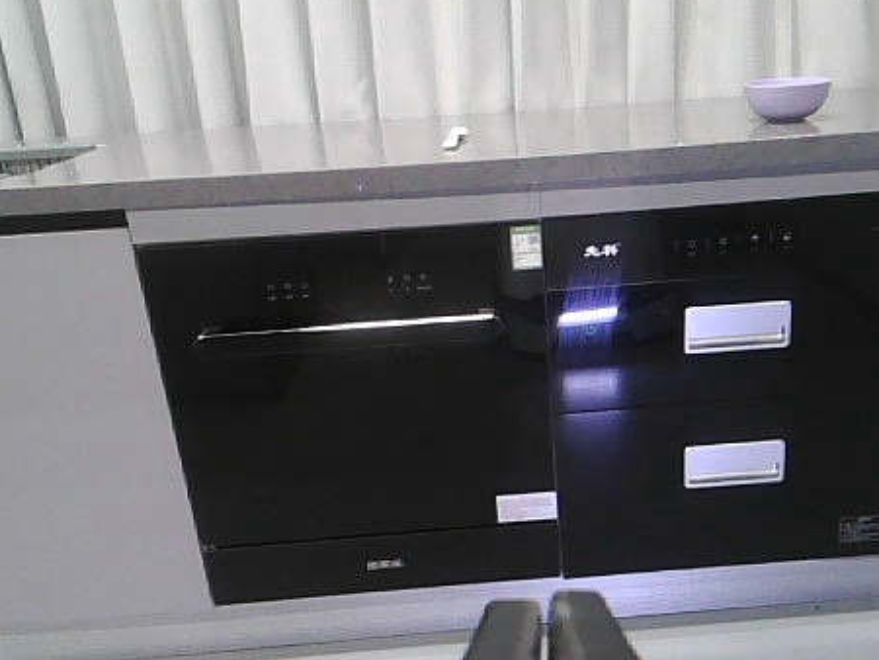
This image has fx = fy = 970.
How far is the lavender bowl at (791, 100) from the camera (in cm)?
143.0
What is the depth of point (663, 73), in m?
1.908
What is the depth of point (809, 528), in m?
1.628
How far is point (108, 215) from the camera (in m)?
1.360
